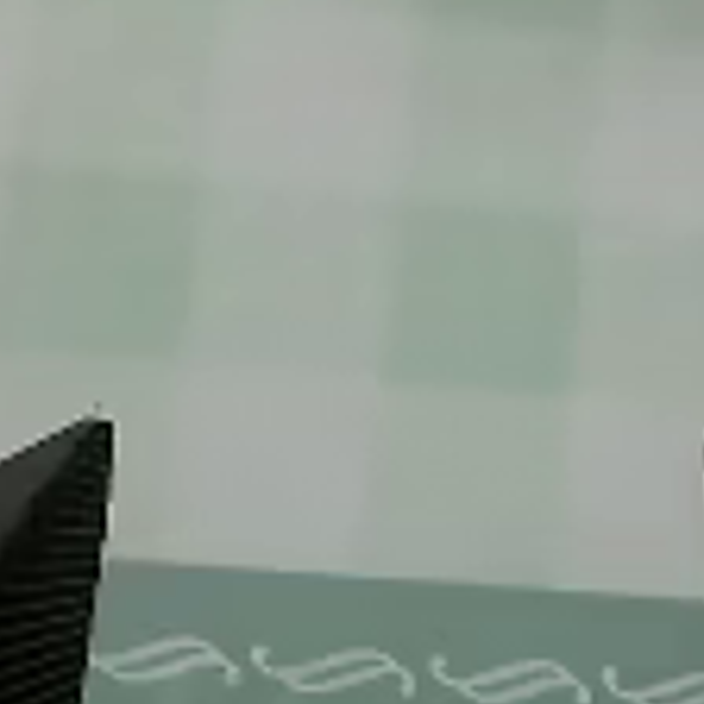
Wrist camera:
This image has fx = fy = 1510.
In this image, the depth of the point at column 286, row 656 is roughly 29.7 centimetres.
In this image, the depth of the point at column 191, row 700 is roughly 29.5 centimetres.
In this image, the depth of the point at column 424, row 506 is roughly 30.0 centimetres.
